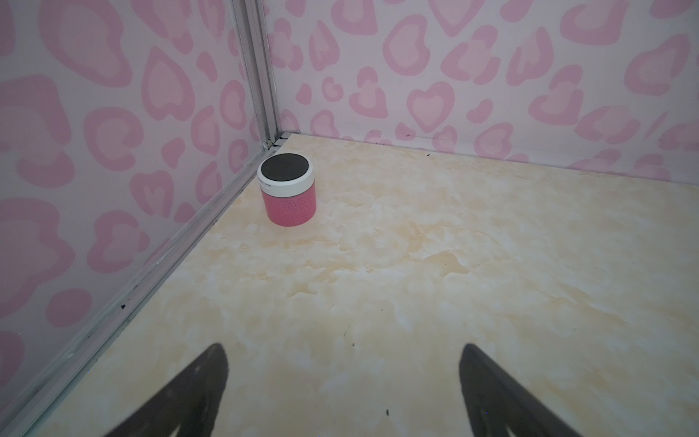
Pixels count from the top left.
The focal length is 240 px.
Check if point 119,89 is closer to camera than point 563,14.
A) Yes
B) No

A

Camera-to-point 262,384 range?
A) 12.7 in
B) 7.0 in

B

How far do you reckon point 563,14 is from point 262,384?
A) 9.7 in
B) 4.8 in
C) 19.6 in

C

Point 482,330 nearer to the lens than point 183,145?
A) No
B) Yes

B

Does point 404,347 sit beyond the 4 in mark from the camera?
A) Yes
B) No

A

How far away from the viewer does point 595,420 sit?
A) 10.0 in
B) 2.5 in
C) 4.0 in
D) 6.3 in

D

Not the pixel distance, the real one: how far is point 482,330 from point 404,347?
A) 8.4 in
B) 14.9 in
C) 2.7 in
D) 4.7 in

C

